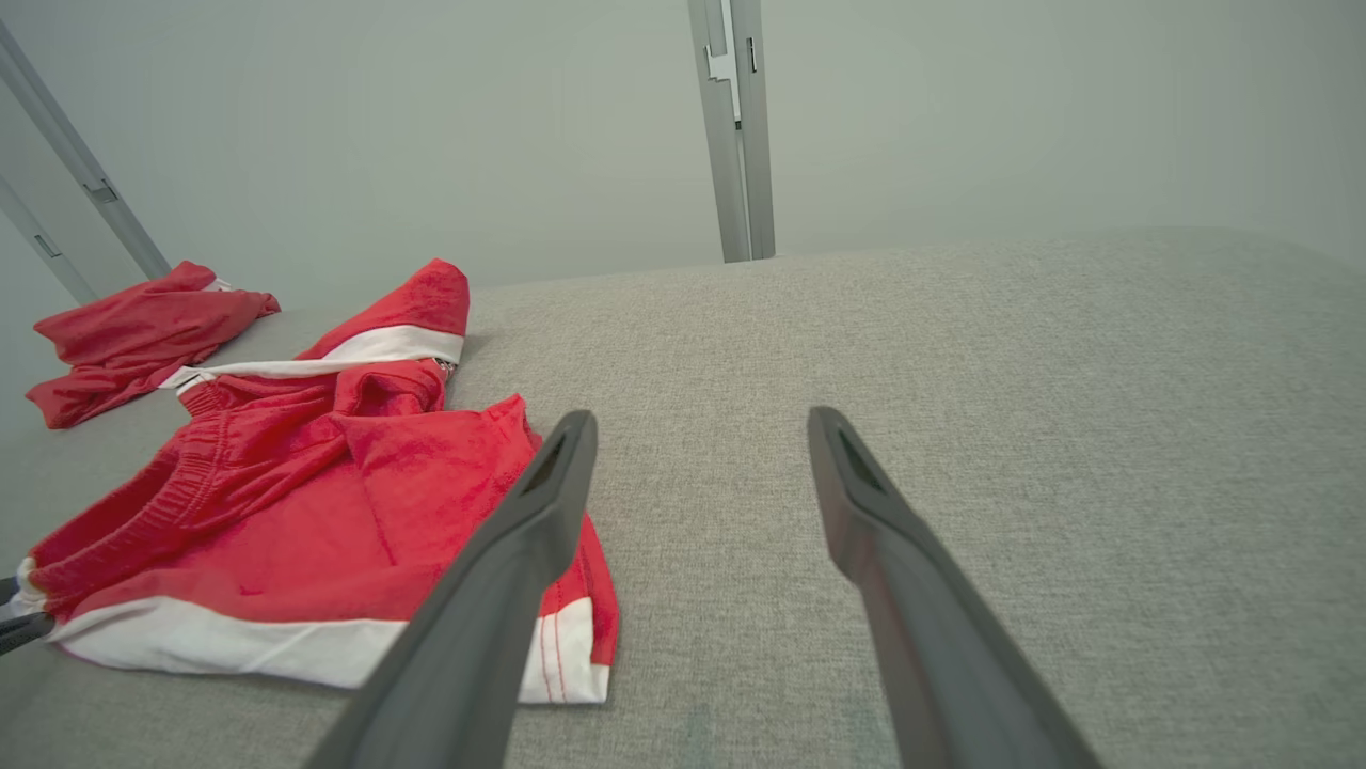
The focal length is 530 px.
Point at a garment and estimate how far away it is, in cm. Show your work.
Position in the image: (320, 513)
Edge pixels: (155, 668), (466, 283)
Span in the image = sqrt((466 - 155)^2 + (668 - 283)^2) = 495 px
Physical span: about 24.0 cm
Depth = focal length * physical span / span in the image = 530 * 24.0 / 495 = 25.7 cm
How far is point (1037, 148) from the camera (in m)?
0.606
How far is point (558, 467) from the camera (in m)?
0.093
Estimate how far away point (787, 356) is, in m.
0.295
